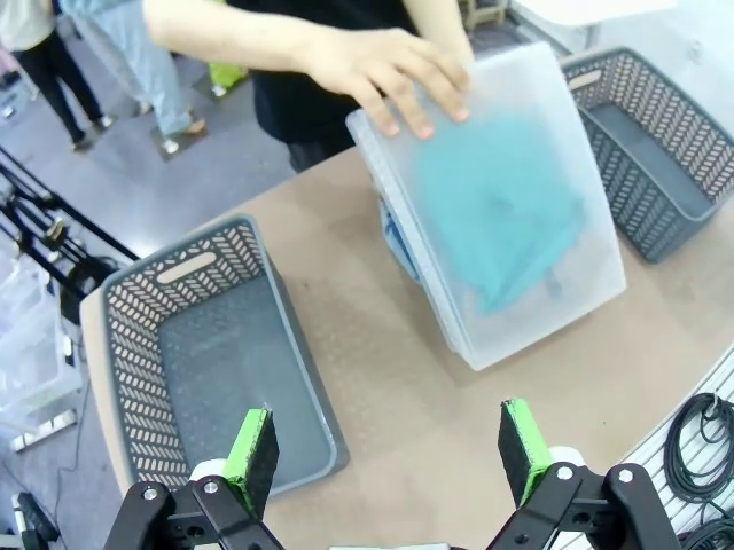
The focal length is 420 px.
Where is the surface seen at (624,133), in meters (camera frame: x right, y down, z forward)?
(0.443, -0.245, 0.588)

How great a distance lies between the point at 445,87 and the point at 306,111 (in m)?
0.45

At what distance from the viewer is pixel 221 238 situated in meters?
0.47

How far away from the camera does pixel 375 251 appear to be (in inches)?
22.13

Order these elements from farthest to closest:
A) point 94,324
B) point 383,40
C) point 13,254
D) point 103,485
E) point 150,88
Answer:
point 13,254 → point 150,88 → point 103,485 → point 94,324 → point 383,40

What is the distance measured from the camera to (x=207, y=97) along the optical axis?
86.84 inches

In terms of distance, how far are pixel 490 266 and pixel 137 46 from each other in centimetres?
183.0

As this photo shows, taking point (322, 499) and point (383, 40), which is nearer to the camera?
point (383, 40)

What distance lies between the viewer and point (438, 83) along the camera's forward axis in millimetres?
305

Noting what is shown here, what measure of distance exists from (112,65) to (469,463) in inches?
101.16

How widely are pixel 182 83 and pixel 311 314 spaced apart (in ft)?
8.24

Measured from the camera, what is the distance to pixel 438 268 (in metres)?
0.38

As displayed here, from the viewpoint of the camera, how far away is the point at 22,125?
274.2 centimetres

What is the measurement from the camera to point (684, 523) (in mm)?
335

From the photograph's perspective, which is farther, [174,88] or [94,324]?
[174,88]

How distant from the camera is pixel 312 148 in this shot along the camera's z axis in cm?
78.3

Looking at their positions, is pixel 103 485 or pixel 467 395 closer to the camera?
pixel 467 395

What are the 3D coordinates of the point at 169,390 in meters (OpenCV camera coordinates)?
(-0.267, 0.154, 0.506)

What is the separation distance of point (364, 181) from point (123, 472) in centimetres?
55.7

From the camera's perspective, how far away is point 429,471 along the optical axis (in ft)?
1.40

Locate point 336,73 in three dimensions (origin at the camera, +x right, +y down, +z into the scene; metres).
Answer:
(-0.025, -0.167, 0.316)

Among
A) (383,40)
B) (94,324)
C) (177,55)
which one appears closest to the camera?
(383,40)

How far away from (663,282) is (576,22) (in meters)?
0.70
